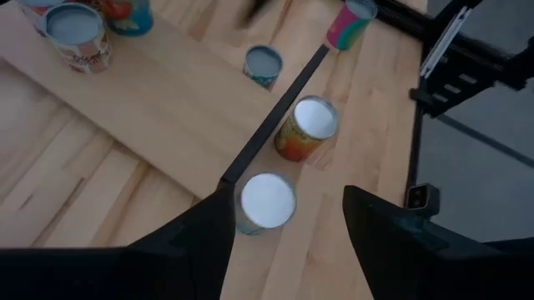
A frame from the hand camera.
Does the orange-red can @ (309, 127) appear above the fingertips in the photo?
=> Yes.
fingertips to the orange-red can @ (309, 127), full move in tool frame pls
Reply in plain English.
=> The hand-frame displacement from the fingertips to the orange-red can @ (309, 127) is 0.044 meters right, 0.039 meters down and 0.262 meters forward.
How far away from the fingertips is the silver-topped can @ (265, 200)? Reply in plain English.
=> Something like 0.212 meters.
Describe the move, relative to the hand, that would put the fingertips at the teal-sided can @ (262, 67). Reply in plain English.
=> The move is 0.022 meters left, 0.035 meters up and 0.366 meters forward.
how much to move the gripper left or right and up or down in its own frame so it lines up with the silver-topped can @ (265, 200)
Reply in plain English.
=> The in-plane displacement from the gripper axis to the silver-topped can @ (265, 200) amounts to 0.014 meters left and 0.106 meters down.
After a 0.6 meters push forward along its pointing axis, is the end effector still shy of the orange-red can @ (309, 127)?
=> no
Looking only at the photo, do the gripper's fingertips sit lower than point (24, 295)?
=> No.
